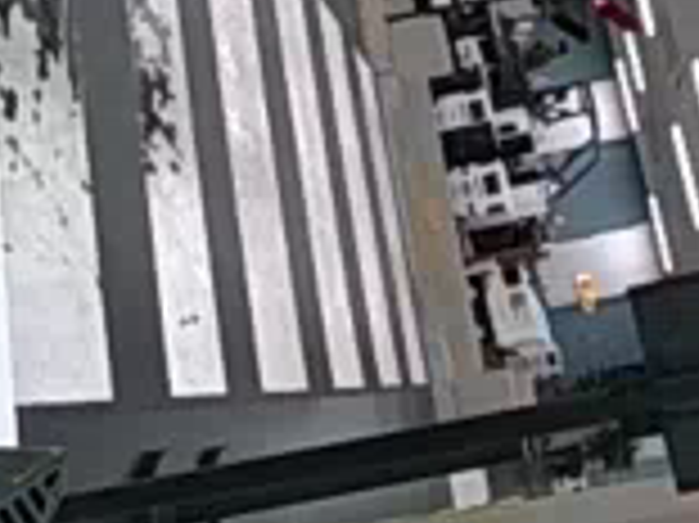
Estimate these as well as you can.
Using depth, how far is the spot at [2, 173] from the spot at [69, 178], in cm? The distance is about 26 centimeters.
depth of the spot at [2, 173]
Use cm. About 202 centimeters.
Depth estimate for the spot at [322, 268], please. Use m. Approximately 4.19 meters.
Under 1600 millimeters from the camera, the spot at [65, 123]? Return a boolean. False
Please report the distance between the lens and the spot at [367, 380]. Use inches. The depth is 180 inches.
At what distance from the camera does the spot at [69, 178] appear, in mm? I'd estimate 2274 millimeters.
